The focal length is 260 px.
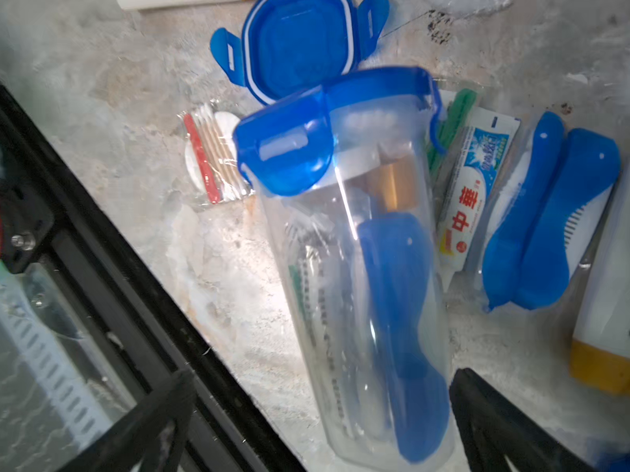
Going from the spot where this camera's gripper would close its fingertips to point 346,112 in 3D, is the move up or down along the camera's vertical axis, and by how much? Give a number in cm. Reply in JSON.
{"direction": "up", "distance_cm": 8.7}

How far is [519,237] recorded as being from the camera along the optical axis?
6.07 inches

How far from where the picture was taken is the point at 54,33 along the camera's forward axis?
0.248 metres

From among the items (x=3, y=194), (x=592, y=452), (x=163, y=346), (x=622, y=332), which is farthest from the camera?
(x=3, y=194)

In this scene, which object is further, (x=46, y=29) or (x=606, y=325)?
(x=46, y=29)

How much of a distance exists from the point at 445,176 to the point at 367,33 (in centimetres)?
10.2

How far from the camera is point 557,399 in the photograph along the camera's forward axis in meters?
0.157

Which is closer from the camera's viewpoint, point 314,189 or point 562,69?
point 314,189

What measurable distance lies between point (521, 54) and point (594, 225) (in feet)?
0.343

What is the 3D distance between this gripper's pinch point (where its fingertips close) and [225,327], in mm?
130

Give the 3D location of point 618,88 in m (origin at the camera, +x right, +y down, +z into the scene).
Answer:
(0.174, -0.079, 0.150)

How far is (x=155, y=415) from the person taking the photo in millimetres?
80

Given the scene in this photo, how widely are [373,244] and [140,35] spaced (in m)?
0.267

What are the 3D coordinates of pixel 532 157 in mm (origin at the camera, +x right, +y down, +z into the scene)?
(125, -42, 152)

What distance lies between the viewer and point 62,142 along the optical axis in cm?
24.5

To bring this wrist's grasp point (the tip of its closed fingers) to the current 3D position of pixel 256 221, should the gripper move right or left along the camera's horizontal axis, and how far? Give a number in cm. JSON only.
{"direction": "left", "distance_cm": 4.4}

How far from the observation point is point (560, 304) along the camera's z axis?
156 millimetres

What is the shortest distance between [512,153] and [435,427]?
149mm

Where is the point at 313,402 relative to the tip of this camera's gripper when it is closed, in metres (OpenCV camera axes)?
(-0.002, 0.061, 0.094)

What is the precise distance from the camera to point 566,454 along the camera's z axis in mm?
61

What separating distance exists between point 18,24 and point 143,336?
309 millimetres

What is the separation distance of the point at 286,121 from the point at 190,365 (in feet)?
0.655

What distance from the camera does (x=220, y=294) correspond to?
20.6 cm

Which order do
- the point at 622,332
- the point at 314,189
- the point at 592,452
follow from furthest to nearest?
the point at 592,452
the point at 622,332
the point at 314,189

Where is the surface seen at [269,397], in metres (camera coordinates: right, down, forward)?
(-0.034, 0.111, 0.197)

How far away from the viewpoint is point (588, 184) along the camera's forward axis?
0.489 ft

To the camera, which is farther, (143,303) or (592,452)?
(143,303)
